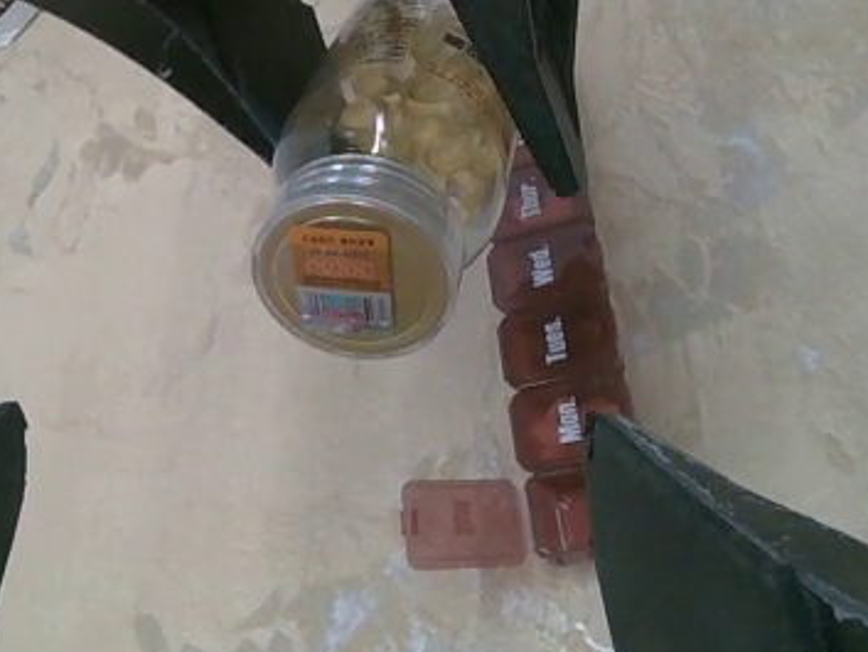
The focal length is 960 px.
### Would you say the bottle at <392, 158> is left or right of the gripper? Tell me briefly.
Right for the bottle at <392, 158>.

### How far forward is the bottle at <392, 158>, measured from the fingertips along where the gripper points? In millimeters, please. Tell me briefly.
Still 59 millimetres.

